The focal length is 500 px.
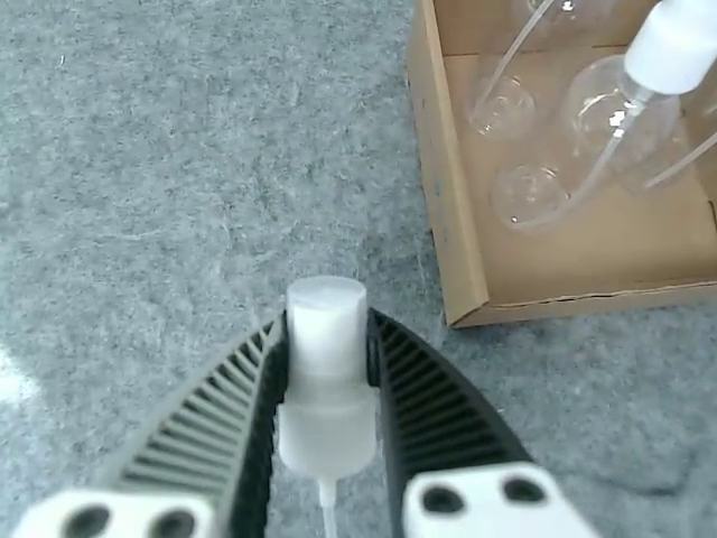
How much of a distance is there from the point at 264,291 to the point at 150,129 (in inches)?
4.31

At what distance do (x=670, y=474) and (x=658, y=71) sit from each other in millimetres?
168

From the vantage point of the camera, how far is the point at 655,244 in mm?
252

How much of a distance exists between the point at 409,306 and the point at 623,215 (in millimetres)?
121

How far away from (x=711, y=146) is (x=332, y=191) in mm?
190

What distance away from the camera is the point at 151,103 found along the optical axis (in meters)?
0.27

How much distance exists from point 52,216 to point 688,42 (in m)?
0.26

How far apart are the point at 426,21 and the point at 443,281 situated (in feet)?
0.38

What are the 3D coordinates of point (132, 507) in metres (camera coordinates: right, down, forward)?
(-0.032, 0.033, 0.071)

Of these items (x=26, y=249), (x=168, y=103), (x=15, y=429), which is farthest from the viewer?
(x=168, y=103)

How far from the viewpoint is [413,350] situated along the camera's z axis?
4.52 inches

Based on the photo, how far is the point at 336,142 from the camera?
265 mm

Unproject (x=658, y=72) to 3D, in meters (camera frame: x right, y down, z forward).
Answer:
(0.084, -0.056, 0.142)

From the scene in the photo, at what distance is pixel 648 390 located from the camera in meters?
0.23

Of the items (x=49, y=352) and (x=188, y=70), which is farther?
(x=188, y=70)

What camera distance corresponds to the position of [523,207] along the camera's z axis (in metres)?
0.26

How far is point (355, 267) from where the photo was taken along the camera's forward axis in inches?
9.52

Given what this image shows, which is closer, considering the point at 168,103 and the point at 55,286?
the point at 55,286

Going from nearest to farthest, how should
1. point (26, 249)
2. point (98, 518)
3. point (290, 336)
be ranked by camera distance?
point (98, 518), point (290, 336), point (26, 249)

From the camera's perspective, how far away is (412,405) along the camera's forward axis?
0.10 metres

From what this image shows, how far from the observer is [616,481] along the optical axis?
215mm

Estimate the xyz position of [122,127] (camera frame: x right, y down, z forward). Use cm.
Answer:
(-12.3, -7.5, 26.5)

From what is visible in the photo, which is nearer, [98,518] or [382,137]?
[98,518]
